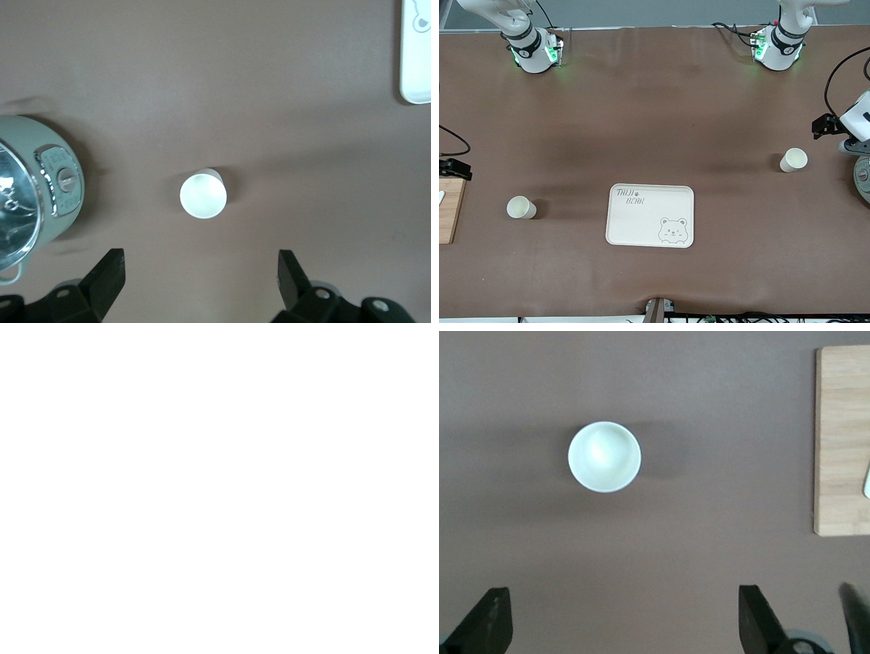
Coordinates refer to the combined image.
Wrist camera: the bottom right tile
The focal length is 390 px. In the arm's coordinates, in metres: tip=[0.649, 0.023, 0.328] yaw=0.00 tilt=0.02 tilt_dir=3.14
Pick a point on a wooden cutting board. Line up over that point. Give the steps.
Wooden cutting board: at (848, 440)
Where the gripper would land: (644, 467)
Offset right in the image ≈ 0.254 m
Offset up in the image ≈ 0.034 m
Image right, in the arm's axes = (cos(yaw), sin(yaw)) = (cos(0.00), sin(0.00)) = (1.000, 0.000)
Image up, in the arm's axes = (-sin(yaw), cos(yaw)) = (0.000, 1.000)
Move = offset right · image right + offset up · image up = 0.254 · (1.000, 0.000) + 0.034 · (0.000, 1.000) = (0.254, 0.034) m
Target = tip + move = (0.649, 0.023) + (0.254, 0.034) = (0.903, 0.057) m
Distance to move = √(0.254² + 0.034²) = 0.256 m
Lined up before moving (within 0.02 m)? 0.256 ≥ 0.02, so no
